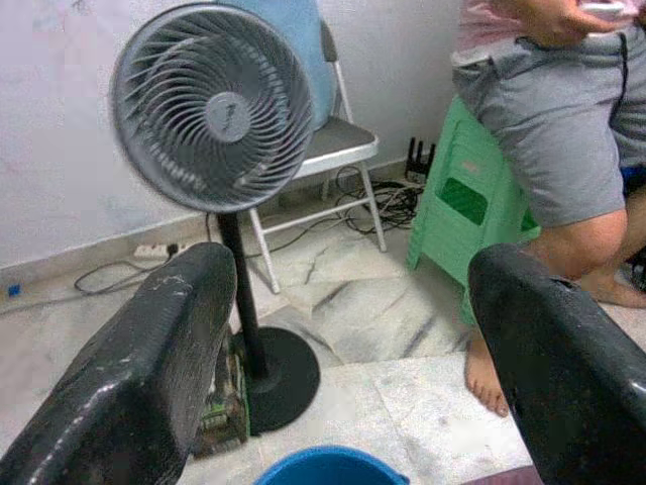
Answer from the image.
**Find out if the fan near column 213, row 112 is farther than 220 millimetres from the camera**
Yep.

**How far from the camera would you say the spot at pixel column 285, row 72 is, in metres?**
0.559 metres.

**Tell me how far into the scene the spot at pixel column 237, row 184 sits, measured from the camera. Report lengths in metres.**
0.570 metres.

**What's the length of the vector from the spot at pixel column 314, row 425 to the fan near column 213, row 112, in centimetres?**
67.9 centimetres.

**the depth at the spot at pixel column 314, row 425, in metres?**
0.886 metres.

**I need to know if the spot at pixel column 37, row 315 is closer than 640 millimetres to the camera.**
Nope.

